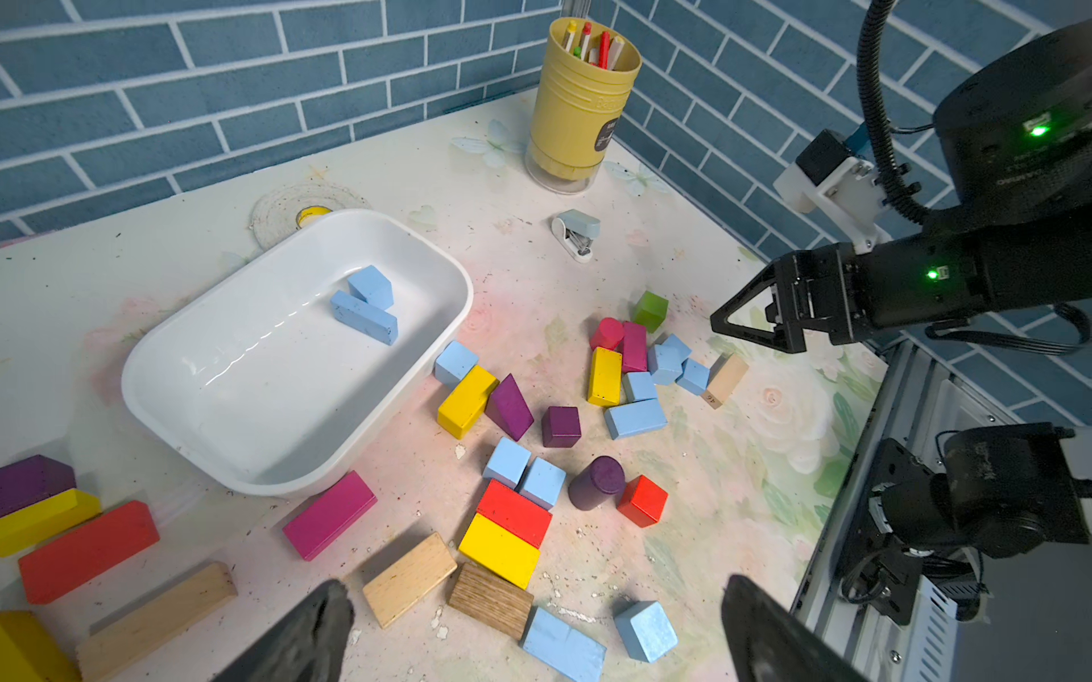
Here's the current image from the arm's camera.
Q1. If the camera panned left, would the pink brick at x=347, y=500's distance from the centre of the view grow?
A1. No.

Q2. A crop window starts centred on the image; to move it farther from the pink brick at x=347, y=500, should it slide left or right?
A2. Right.

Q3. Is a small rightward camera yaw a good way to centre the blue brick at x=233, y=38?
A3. No.

